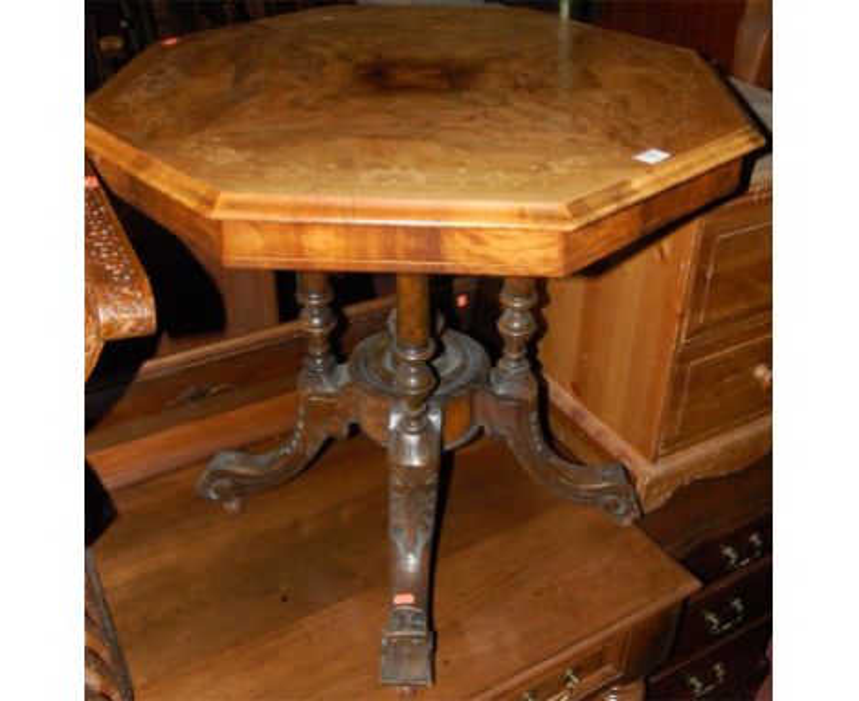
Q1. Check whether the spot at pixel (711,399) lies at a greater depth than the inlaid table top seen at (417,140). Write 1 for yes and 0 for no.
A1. 1

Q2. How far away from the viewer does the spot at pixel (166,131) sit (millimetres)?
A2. Roughly 1715 mm from the viewpoint.

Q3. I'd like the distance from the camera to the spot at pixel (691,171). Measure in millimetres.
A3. About 1658 mm from the camera.

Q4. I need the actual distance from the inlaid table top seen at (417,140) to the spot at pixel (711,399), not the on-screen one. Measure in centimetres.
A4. Around 83.1 cm, point to point.

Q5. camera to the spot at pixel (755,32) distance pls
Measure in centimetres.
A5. Maybe 235.4 cm.

